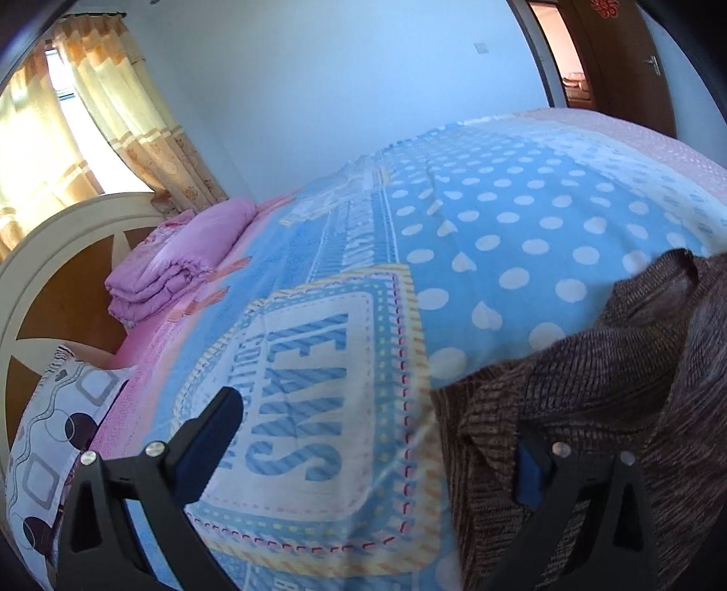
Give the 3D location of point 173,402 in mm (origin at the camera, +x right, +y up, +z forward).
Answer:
(-246, -125, 304)

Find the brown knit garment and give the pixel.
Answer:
[614,387]

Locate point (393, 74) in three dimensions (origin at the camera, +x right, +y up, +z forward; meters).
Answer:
(0.255, 1.572, 1.353)

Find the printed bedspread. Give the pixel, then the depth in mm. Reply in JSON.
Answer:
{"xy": [477, 237], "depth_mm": 292}

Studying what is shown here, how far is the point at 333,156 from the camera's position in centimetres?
175.7

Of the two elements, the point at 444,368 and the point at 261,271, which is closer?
the point at 444,368

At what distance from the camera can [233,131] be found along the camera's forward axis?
1.61 m

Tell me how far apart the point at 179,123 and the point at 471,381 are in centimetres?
188.7

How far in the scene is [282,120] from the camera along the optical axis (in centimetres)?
158.9

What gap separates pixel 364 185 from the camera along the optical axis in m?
0.64

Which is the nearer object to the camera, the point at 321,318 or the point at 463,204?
the point at 321,318

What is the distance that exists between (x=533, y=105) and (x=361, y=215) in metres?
2.06

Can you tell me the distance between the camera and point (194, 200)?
113.8 cm

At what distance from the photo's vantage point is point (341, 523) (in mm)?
135

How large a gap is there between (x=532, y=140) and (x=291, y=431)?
73.6 cm

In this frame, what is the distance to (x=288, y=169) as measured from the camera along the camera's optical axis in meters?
1.82

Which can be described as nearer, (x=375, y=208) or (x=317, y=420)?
(x=317, y=420)

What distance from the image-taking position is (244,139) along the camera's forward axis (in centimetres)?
166.9

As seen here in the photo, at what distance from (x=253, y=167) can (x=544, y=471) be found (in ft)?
7.37
